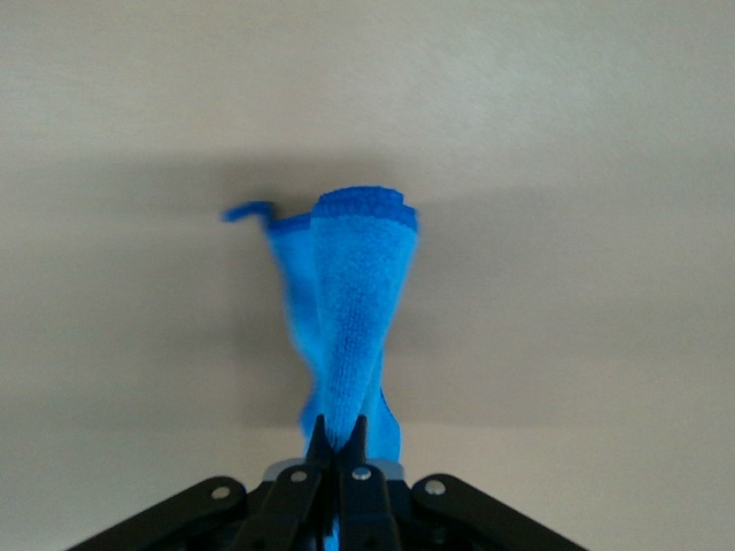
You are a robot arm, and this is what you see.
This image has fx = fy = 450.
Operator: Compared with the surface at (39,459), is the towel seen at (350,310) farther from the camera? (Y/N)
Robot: N
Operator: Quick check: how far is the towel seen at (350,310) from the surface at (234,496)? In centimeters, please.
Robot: Approximately 7.1 cm
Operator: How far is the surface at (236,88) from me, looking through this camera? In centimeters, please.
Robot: Approximately 22.7 cm
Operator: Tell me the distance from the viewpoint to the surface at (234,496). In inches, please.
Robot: Approximately 4.2 in
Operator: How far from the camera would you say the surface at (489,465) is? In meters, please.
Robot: Approximately 0.293 m
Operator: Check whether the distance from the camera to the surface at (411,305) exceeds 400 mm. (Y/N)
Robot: N
